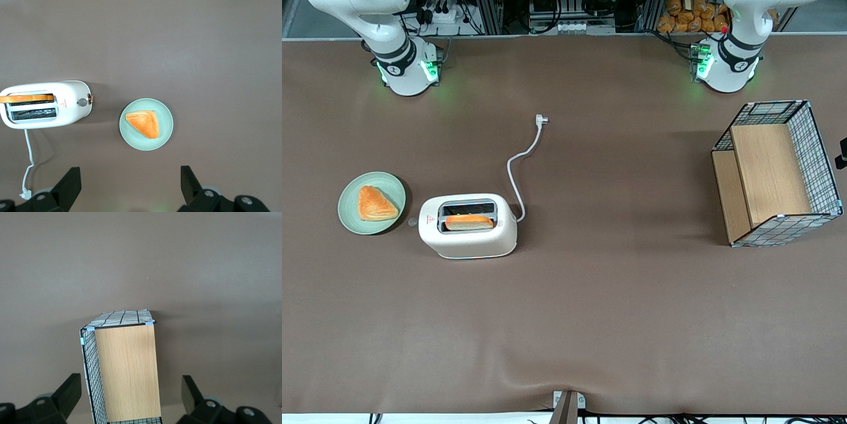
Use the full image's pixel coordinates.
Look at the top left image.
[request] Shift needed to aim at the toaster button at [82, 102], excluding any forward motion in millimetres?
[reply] Left by 171 millimetres; up by 21 millimetres
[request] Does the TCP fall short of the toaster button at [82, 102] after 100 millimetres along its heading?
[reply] Yes
